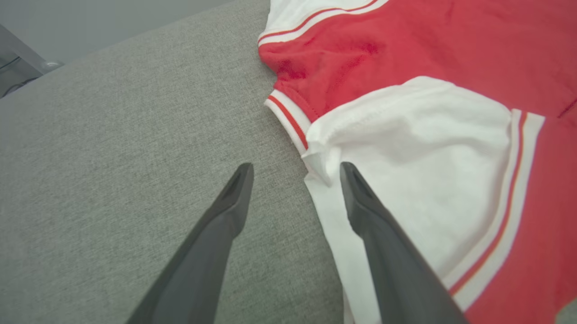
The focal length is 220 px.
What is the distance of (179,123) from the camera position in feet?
0.509

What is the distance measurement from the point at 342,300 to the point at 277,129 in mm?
102

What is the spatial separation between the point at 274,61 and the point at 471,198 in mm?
146

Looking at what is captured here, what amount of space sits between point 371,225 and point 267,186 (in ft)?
0.231

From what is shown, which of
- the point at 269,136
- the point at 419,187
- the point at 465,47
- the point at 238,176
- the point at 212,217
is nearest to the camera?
the point at 212,217

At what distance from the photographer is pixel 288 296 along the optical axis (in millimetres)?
107

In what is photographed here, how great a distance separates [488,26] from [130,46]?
1.075 feet

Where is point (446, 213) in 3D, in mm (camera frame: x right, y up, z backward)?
(79, -30, -107)

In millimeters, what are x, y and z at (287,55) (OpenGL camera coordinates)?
(-1, 70, -157)

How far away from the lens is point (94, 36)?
398 mm

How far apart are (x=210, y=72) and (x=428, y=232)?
182 millimetres

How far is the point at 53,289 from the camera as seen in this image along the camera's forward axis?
0.116 metres

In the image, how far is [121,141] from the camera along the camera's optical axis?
154 mm

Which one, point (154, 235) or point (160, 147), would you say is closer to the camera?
point (154, 235)

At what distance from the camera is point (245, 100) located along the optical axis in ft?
0.522

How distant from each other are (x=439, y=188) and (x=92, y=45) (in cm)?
59.5

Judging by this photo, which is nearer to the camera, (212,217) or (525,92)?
(212,217)

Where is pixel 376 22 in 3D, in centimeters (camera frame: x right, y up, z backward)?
(6.9, 10.3, -17.1)

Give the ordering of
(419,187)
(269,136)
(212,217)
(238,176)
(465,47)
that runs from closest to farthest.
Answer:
(212,217) < (238,176) < (419,187) < (269,136) < (465,47)

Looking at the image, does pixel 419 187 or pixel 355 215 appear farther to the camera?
pixel 419 187

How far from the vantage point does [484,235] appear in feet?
0.328

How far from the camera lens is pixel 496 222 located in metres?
0.102

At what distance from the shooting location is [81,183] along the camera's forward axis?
0.467 ft
